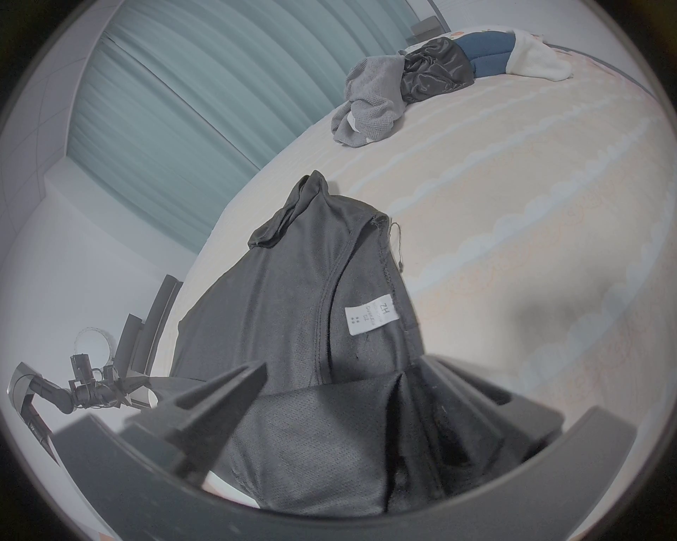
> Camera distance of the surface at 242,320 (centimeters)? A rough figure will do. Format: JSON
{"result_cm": 21}
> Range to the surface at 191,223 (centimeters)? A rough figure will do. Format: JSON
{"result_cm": 185}
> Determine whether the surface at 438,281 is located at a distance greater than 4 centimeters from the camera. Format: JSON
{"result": true}
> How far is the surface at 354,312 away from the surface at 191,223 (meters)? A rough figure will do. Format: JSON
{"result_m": 2.60}
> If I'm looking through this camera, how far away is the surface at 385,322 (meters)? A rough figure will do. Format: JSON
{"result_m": 0.11}
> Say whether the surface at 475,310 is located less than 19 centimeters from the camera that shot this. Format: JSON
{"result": true}
